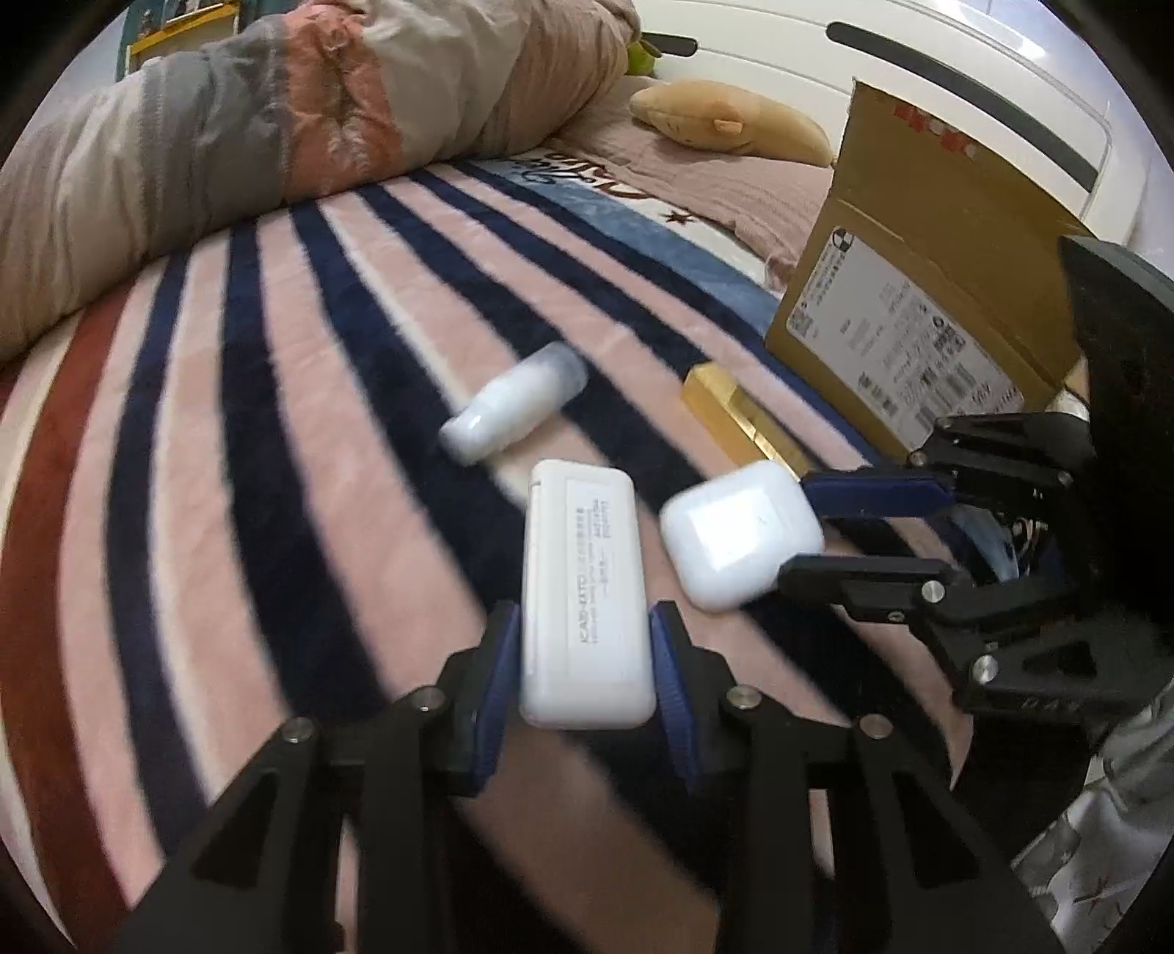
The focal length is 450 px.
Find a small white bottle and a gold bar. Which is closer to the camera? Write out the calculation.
Small white bottle: at (514, 402), depth ≈ 15.7 cm
Gold bar: at (742, 423), depth ≈ 18.0 cm
Comparison: 15.7 < 18.0
Closer: small white bottle
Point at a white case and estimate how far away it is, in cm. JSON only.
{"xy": [738, 536], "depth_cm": 13.8}
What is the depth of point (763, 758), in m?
0.059
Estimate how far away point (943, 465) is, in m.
0.122
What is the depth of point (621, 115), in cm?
44.4
